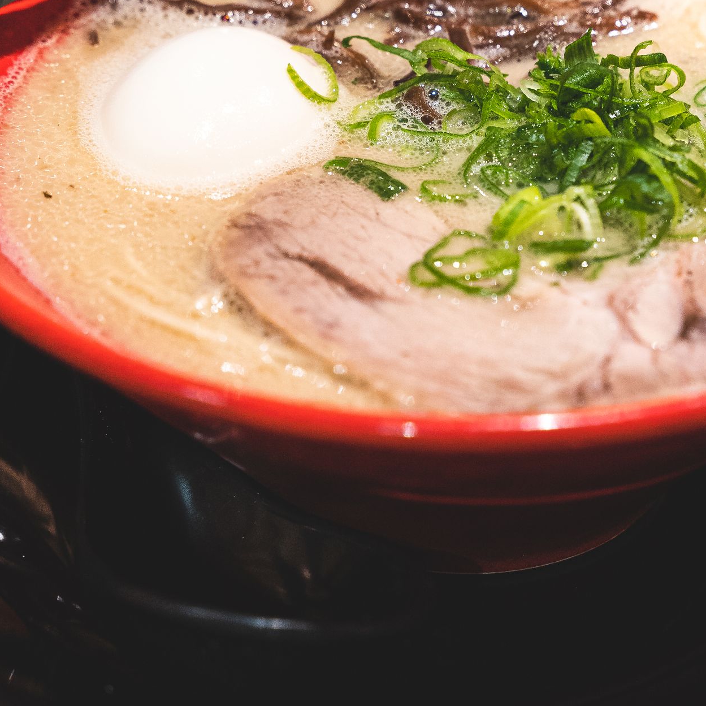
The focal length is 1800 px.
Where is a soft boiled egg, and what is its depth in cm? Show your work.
Location: (214, 112)
Opposite edges: (95, 131), (333, 92)
Apparent span = √((333 − 95)² + (131 − 92)²) = 241 px
True span ≈ 4.8 cm
Depth = focal length × true span ÷ apparent span = 1800 × 4.8 ÷ 241 = 35.9 cm
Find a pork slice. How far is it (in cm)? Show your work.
Location: (401, 324)
Opposite edges: (225, 228), (596, 380)
Apparent span = √((596 − 225)² + (380 − 228)²) = 401 px
True span ≈ 6.8 cm
Depth = focal length × true span ÷ apparent span = 1800 × 6.8 ÷ 401 = 30.5 cm
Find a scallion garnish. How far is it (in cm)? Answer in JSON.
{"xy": [571, 155], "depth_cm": 33.5}
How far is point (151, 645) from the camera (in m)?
0.299
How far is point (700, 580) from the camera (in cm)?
31.8
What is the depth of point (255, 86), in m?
0.365
